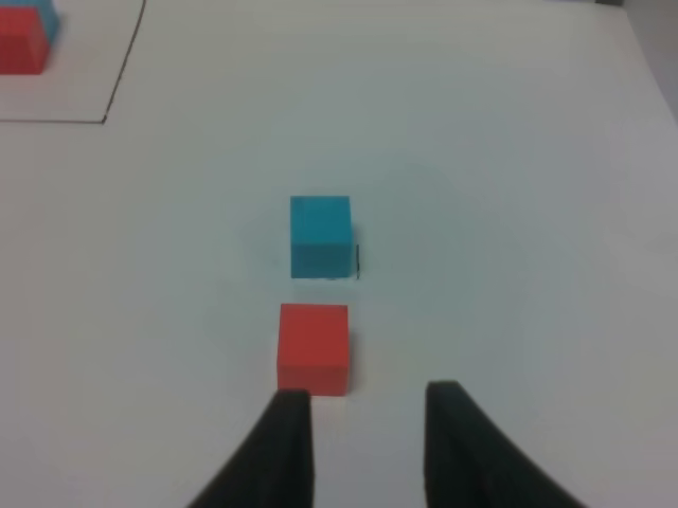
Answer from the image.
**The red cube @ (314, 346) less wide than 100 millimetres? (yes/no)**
Yes

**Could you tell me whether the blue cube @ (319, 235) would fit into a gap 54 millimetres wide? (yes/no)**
Yes

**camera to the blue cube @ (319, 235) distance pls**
I'd estimate 416 millimetres.

